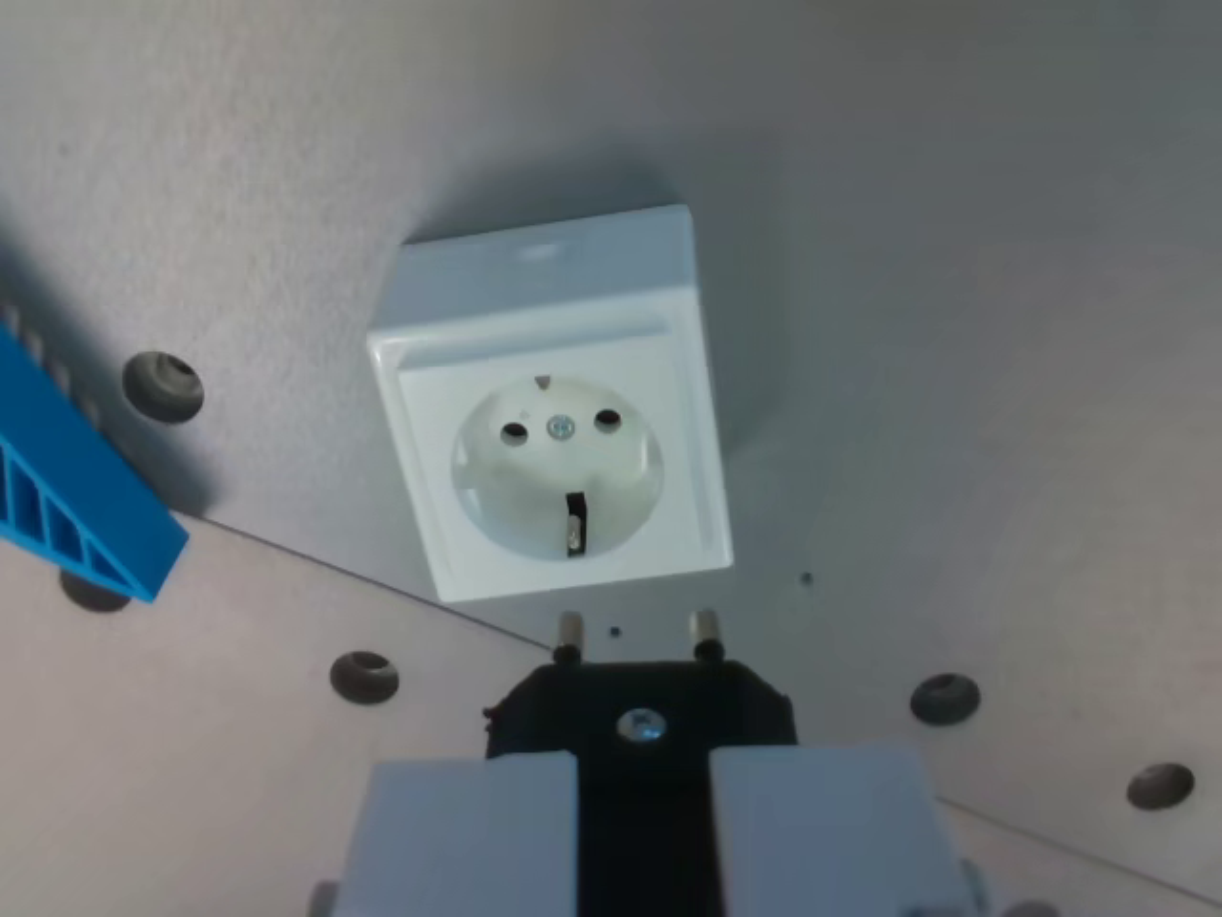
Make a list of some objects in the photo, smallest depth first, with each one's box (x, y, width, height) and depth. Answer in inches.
- white power socket: [369, 206, 364, 396], 8.9 in
- blue plastic part: [0, 331, 187, 271], 9.6 in

